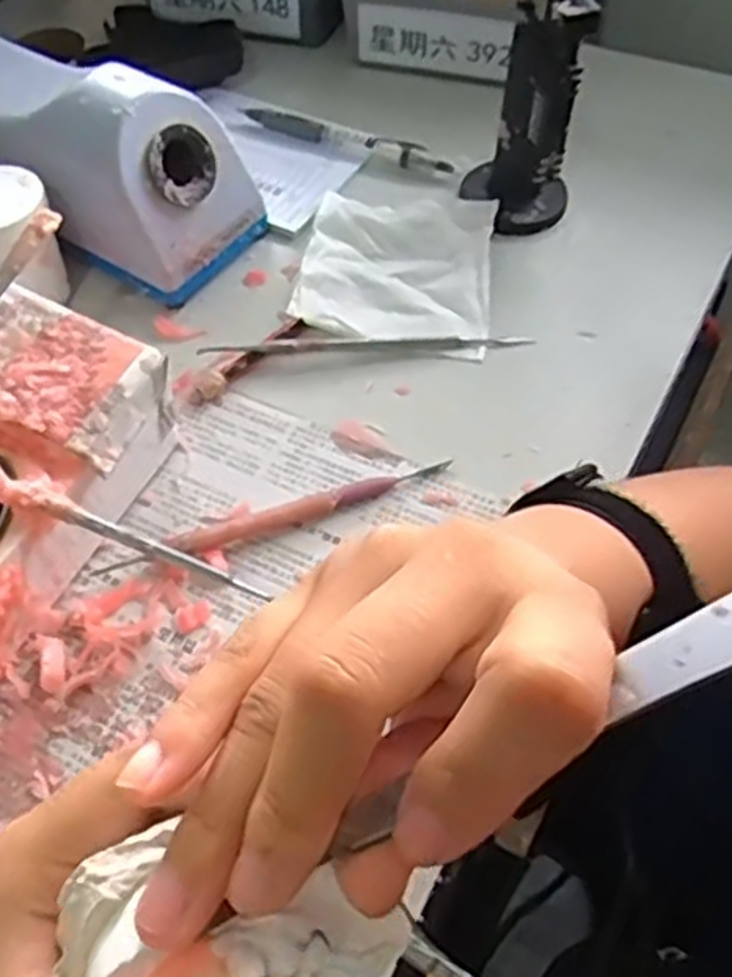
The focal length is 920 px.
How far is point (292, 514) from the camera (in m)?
0.404
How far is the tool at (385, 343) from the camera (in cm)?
46.2
